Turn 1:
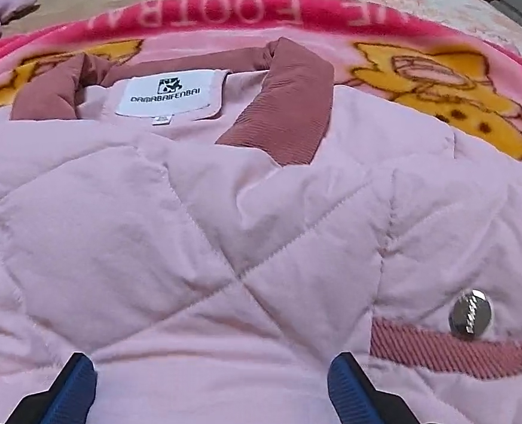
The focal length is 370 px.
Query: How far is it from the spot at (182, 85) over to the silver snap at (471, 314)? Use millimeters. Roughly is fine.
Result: Just about 232 mm.
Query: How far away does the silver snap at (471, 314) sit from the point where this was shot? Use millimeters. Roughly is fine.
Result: About 104 mm.
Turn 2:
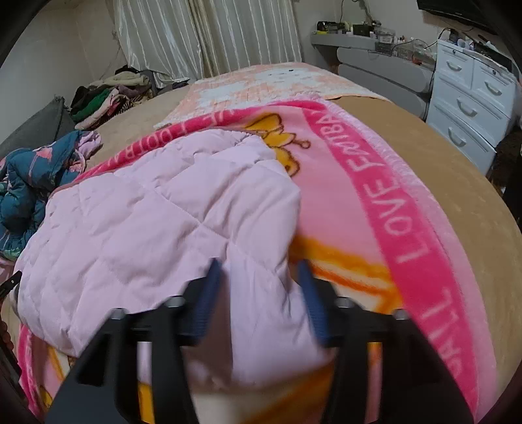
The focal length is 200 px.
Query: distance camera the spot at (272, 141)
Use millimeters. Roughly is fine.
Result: Looks like 357 mm.
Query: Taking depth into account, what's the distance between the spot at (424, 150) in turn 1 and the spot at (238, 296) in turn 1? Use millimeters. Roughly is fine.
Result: Roughly 153 mm in a straight line.
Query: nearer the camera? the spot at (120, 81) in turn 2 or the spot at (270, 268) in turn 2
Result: I'd say the spot at (270, 268) in turn 2.
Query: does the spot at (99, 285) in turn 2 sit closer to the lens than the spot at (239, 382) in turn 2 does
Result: no
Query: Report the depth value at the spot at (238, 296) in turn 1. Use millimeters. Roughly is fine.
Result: I'd say 112 mm.
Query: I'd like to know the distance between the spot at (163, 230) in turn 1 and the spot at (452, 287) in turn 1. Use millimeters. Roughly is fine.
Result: It comes to 98 mm.
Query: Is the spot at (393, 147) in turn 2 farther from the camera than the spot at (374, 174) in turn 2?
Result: yes
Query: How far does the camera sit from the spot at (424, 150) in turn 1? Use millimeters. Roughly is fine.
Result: Depth: 202 mm.
